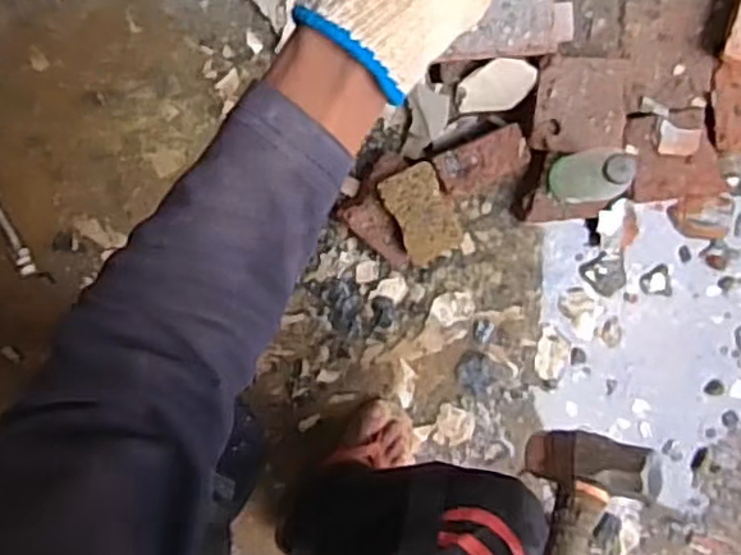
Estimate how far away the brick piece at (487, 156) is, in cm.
91.2
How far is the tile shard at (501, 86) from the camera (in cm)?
90.0
